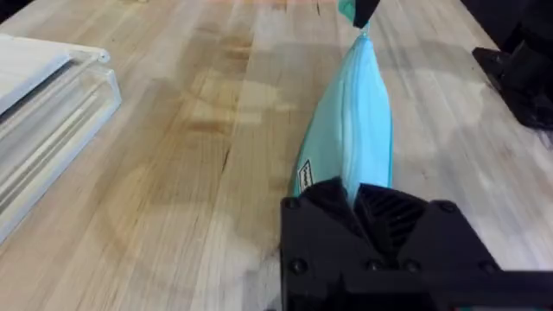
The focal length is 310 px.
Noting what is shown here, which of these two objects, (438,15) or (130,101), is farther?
(438,15)

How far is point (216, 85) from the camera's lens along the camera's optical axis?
0.38m

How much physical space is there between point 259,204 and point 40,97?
0.688ft

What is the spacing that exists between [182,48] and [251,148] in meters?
0.20

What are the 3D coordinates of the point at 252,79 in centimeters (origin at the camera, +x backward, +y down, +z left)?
(-39.8, -10.1, 2.7)

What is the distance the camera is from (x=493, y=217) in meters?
0.31

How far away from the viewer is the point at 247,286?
0.772ft

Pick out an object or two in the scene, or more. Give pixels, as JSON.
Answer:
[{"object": "pouch", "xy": [354, 121]}]

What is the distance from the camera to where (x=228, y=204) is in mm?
278

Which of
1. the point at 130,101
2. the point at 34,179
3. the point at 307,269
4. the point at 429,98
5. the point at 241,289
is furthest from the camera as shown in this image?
the point at 429,98

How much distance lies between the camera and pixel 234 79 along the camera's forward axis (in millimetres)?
392

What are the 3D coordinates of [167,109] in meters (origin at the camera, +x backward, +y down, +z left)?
(-0.344, -0.054, 0.117)

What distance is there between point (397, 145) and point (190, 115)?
23.1 centimetres

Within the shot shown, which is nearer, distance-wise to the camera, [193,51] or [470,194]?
[470,194]

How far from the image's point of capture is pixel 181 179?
0.948 feet

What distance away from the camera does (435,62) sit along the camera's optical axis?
47.5 centimetres

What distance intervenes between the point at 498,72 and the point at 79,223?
569mm

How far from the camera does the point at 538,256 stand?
284mm
